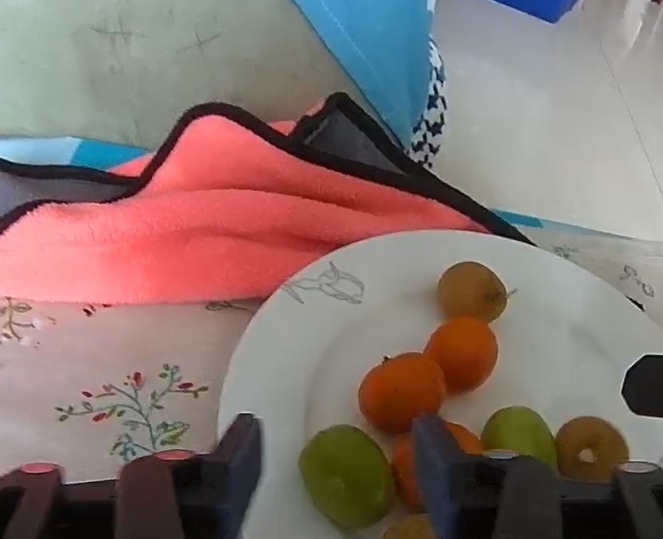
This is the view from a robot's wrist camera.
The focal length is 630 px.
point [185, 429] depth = 22.5 centimetres
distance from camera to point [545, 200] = 94.4 centimetres
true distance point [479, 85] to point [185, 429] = 112.3 centimetres
